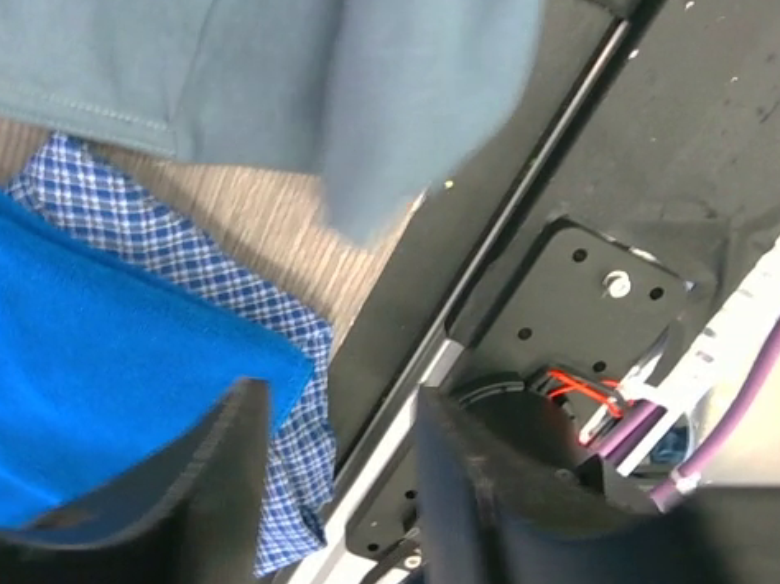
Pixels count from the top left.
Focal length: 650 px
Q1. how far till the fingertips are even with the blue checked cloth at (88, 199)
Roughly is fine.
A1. Something like 4 in.

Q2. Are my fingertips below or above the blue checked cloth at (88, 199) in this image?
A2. The fingertips appear below the blue checked cloth at (88, 199) in the image.

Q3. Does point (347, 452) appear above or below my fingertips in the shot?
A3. In the shot, point (347, 452) is below the fingertips.

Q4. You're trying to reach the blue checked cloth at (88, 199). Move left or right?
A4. My answer: left.

